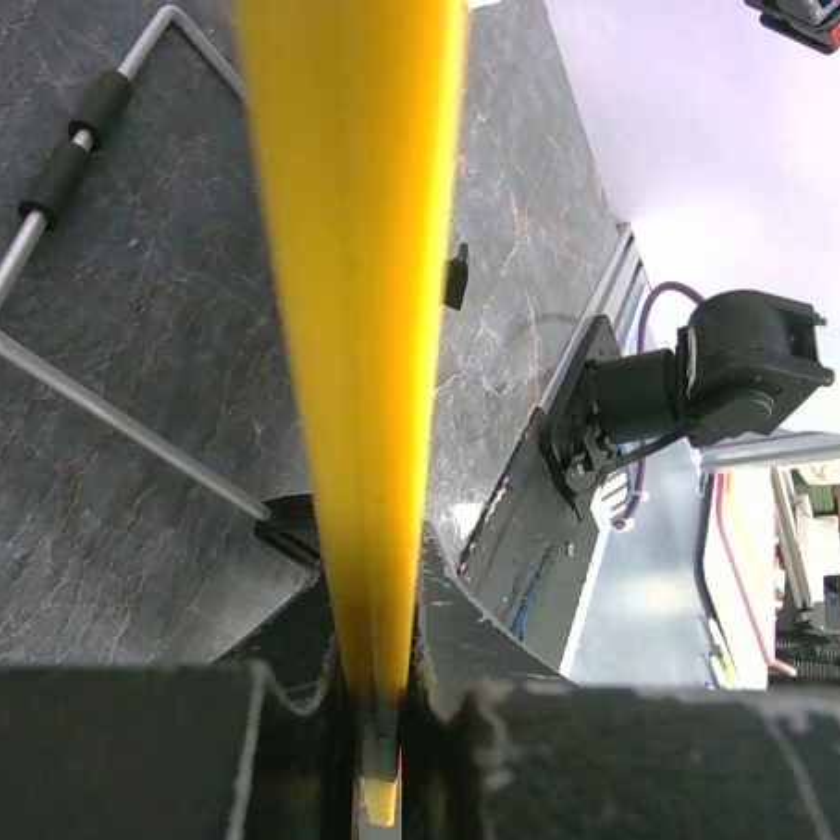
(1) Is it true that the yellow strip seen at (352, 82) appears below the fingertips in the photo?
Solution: no
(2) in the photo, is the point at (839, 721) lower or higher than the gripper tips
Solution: lower
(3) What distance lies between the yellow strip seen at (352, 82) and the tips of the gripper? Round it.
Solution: 0.12 m
